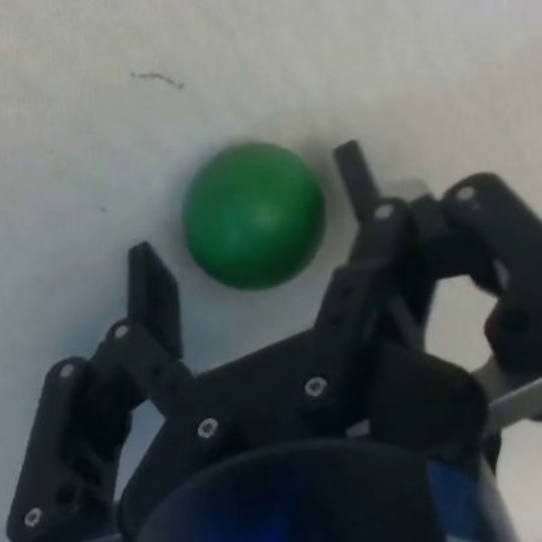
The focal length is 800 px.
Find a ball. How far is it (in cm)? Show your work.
Pixel: (253, 214)
Edge pixels: (253, 142), (253, 290)
Apparent span = 290 − 142 = 148 px
True span ≈ 4.5 cm
Distance = focal length × true span / apparent span = 800 × 4.5 / 148 = 24.3 cm
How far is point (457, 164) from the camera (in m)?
0.272
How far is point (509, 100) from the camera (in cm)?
26.0
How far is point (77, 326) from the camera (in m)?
0.290
